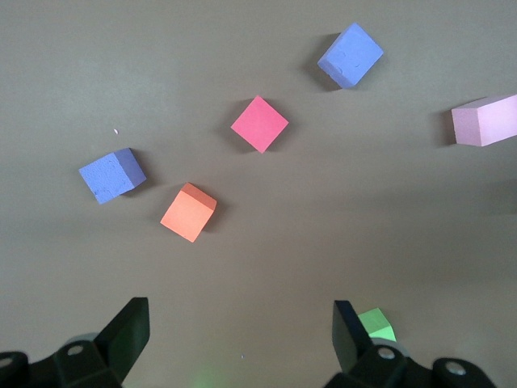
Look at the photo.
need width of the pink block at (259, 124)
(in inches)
roughly 2.3 inches
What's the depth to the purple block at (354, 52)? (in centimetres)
The purple block at (354, 52) sits about 42.9 centimetres away.
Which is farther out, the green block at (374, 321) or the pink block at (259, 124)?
the green block
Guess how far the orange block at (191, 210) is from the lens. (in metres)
Estimated at 0.478 metres.
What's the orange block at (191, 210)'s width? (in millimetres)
It's about 59 millimetres across.
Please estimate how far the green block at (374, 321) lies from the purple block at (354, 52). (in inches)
About 18.0 inches.
